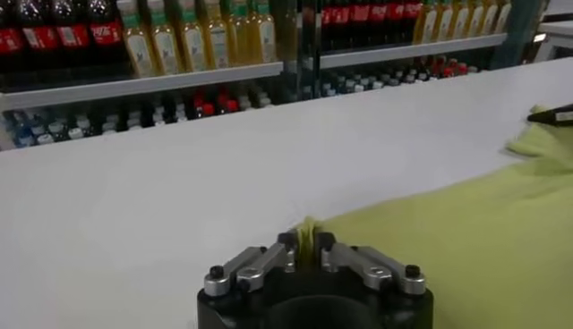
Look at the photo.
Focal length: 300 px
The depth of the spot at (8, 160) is 12.6 inches.
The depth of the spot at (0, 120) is 22.2 inches.
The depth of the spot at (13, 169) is 12.1 inches.
